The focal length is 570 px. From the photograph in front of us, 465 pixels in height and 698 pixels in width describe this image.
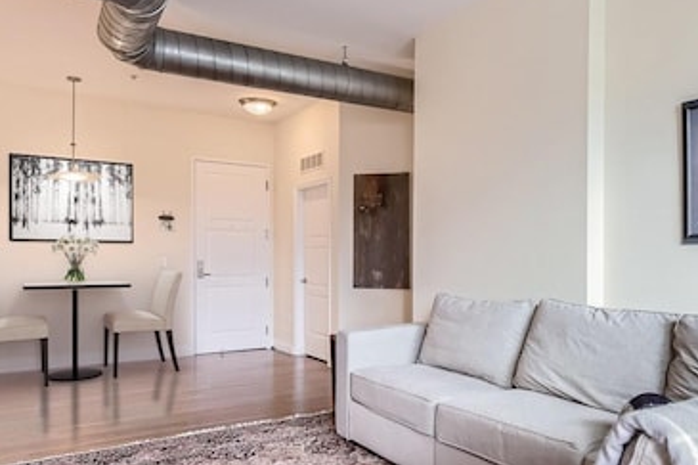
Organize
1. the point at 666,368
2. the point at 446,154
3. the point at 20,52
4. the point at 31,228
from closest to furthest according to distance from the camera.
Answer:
the point at 666,368
the point at 446,154
the point at 20,52
the point at 31,228

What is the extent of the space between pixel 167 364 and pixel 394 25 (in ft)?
13.7

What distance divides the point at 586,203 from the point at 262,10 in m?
2.65

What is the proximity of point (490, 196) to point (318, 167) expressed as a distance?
2.94 meters

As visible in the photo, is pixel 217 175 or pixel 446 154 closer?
pixel 446 154

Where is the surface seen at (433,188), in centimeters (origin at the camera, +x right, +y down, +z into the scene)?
(66, -33, 431)

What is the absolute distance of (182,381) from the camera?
17.7 feet

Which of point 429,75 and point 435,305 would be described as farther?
point 429,75

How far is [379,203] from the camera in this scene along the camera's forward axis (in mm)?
5618

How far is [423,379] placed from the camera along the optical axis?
3095 millimetres

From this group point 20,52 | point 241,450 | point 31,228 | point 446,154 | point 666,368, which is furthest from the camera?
point 31,228

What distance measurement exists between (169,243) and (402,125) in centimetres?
305

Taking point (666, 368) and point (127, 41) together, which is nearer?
point (666, 368)

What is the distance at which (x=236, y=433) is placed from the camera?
12.2 ft

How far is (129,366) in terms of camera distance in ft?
20.4

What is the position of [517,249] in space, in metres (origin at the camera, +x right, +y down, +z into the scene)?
(1.07, 0.11, 3.50)

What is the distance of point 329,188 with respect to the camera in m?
6.10

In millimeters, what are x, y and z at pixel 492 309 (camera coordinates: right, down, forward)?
(851, 451, 3253)

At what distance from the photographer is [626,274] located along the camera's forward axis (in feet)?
9.75

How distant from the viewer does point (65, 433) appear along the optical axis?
12.8 ft

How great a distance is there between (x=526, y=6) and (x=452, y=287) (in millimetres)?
1920

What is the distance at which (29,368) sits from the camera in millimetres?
6135

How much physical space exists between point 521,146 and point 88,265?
4.92 m
